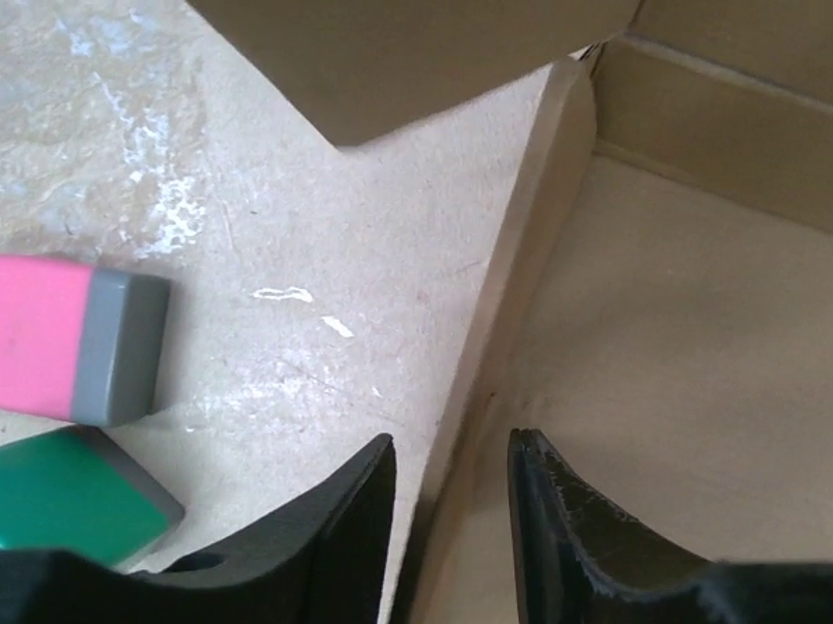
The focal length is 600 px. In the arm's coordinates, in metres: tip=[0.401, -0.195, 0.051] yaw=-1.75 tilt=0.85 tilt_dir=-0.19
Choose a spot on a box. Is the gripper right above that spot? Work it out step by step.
Box: at (773, 327)
Going straight down, the gripper lands at: (463, 427)
Error right in the image ≈ 0.090 m
Error up in the image ≈ 0.029 m
Image right, in the arm's axes = (cos(yaw), sin(yaw)) = (cos(-1.75), sin(-1.75)) = (-0.178, -0.984)
Image up, in the arm's axes = (-sin(yaw), cos(yaw)) = (0.984, -0.178)
Move = error right × image right + error up × image up = 0.090 × (-0.178, -0.984) + 0.029 × (0.984, -0.178) = (0.013, -0.094) m
Goal = tip + move = (0.401, -0.195) + (0.013, -0.094) = (0.414, -0.289) m
Distance to move = √(0.013² + (-0.094)²) = 0.095 m
Lined up (within 0.02 m)? 0.095 ≥ 0.02, so no
